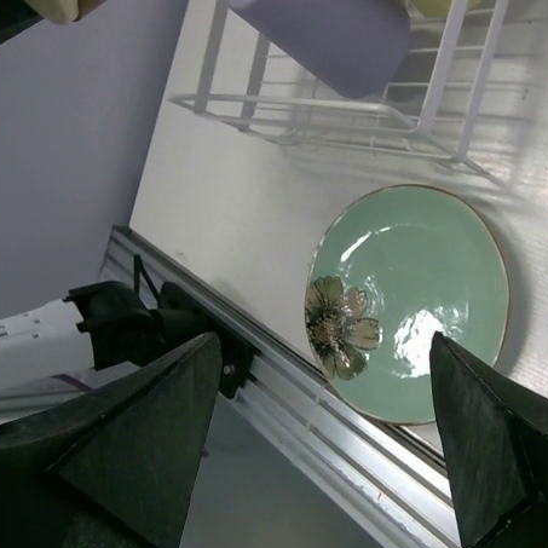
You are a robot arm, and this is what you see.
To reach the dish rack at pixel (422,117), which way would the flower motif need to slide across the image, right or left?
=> right
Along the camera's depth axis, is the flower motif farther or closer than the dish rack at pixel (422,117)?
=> farther
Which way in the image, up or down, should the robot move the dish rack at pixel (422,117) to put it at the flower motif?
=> down
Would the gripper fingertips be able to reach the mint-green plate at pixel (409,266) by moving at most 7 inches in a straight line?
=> No.
